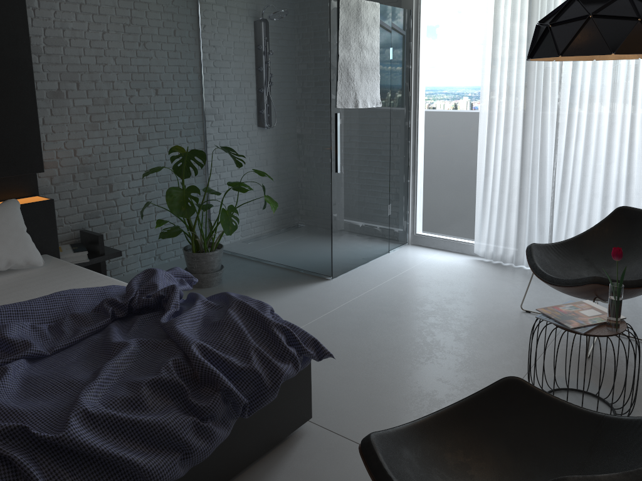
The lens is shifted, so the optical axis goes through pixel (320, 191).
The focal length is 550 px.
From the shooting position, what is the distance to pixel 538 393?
1874 mm

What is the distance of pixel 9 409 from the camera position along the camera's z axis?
5.41 feet

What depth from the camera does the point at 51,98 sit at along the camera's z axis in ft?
12.5

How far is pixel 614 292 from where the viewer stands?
7.57 feet

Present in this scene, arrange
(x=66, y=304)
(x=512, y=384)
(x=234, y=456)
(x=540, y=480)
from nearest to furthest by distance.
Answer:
1. (x=540, y=480)
2. (x=512, y=384)
3. (x=234, y=456)
4. (x=66, y=304)

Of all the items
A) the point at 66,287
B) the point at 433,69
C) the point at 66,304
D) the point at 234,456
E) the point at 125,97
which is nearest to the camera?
the point at 234,456

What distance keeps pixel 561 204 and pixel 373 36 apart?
76.0 inches

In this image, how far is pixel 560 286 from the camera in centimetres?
308

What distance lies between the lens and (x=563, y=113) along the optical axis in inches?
162

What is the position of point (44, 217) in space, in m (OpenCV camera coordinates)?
(-1.78, 0.17, 3.57)

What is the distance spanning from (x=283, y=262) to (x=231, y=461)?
2.53m

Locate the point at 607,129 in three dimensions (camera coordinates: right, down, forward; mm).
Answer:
(2051, -439, 3968)

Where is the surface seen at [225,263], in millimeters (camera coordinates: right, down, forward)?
(-807, 616, 4676)

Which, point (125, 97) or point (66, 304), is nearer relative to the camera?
point (66, 304)

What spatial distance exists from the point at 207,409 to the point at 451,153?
3.58 m

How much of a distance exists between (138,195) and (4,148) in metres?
1.17

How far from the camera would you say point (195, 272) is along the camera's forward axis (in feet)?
13.5

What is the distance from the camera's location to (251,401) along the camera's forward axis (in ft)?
6.32

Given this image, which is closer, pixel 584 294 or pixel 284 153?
pixel 584 294

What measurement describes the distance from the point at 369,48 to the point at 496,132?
1.22m

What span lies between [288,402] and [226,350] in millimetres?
500

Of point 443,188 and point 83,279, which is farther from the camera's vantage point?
point 443,188

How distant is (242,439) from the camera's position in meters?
2.09
